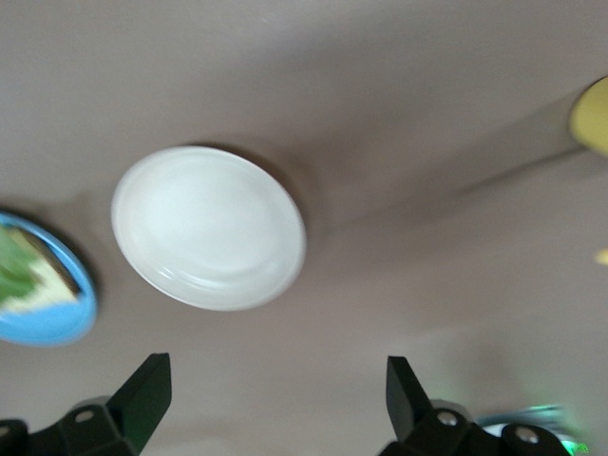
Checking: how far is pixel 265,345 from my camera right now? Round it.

I'd estimate 51cm.

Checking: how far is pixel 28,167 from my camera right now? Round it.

I'd estimate 38cm.

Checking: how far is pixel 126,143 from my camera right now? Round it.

I'd estimate 36cm.

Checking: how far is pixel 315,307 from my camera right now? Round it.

I'd estimate 47cm.

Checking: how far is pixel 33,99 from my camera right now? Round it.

I'd estimate 34cm.

